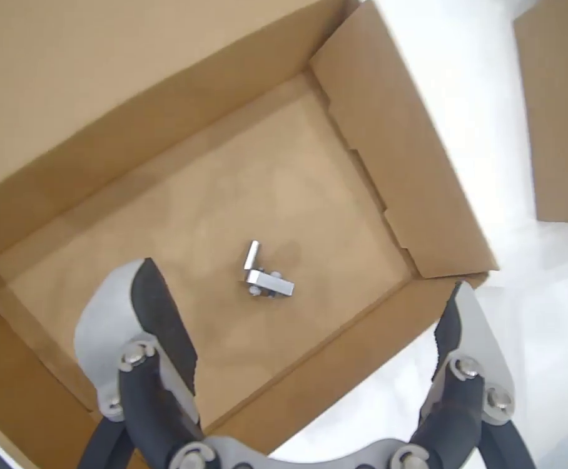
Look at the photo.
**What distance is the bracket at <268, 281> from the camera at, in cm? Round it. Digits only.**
22

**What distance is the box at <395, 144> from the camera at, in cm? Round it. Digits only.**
23

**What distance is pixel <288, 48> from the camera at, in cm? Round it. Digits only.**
21

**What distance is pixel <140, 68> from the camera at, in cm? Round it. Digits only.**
17

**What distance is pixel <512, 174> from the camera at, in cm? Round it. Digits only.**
30

